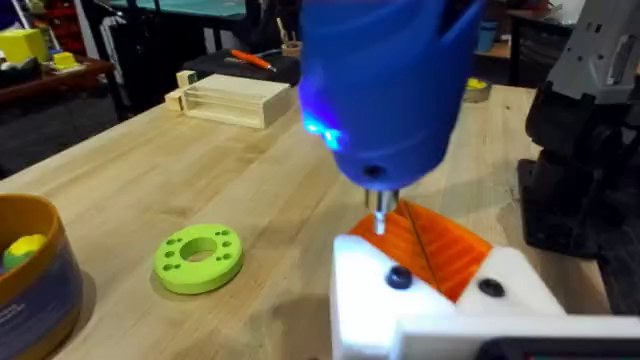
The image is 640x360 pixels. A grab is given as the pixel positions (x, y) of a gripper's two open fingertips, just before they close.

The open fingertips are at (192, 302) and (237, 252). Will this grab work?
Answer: No

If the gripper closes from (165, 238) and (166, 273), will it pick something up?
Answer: No

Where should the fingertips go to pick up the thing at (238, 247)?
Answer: [[195, 258], [240, 294]]

